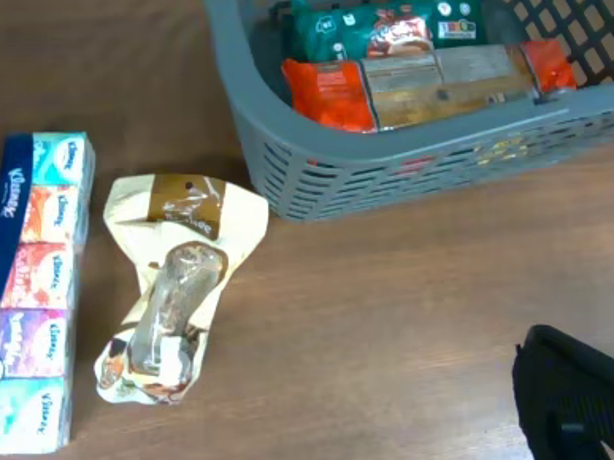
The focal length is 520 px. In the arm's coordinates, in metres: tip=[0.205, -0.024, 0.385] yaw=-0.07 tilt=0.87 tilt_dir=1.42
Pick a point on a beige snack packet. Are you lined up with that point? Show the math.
Beige snack packet: at (188, 221)
Going straight down, the gripper lands at: (223, 389)
Error right in the picture ≈ -0.038 m
Error up in the picture ≈ 0.141 m
Picture right, in the arm's axes = (cos(yaw), sin(yaw)) = (cos(-0.07), sin(-0.07)) = (0.998, -0.070)
Picture up, in the arm's axes = (-sin(yaw), cos(yaw)) = (0.070, 0.998)
Move = error right * picture right + error up * picture up = -0.038 * (0.998, -0.070) + 0.141 * (0.070, 0.998) = (-0.028, 0.143) m
New position = tip + move = (0.205, -0.024) + (-0.028, 0.143) = (0.177, 0.119) m
Length of the move = sqrt((-0.028)^2 + 0.143^2) = 0.146 m
Lined up (within 0.02 m)? 0.146 >= 0.02, so no
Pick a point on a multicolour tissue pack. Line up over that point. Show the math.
Multicolour tissue pack: at (42, 195)
Going straight down, the gripper lands at: (223, 389)
Error right in the picture ≈ -0.165 m
Error up in the picture ≈ 0.155 m
Picture right, in the arm's axes = (cos(yaw), sin(yaw)) = (cos(-0.07), sin(-0.07)) = (0.998, -0.070)
Picture up, in the arm's axes = (-sin(yaw), cos(yaw)) = (0.070, 0.998)
Move = error right * picture right + error up * picture up = -0.165 * (0.998, -0.070) + 0.155 * (0.070, 0.998) = (-0.154, 0.166) m
New position = tip + move = (0.205, -0.024) + (-0.154, 0.166) = (0.051, 0.142) m
Length of the move = sqrt((-0.154)^2 + 0.166^2) = 0.226 m
Lined up before the move (within 0.02 m)? 0.226 >= 0.02, so no
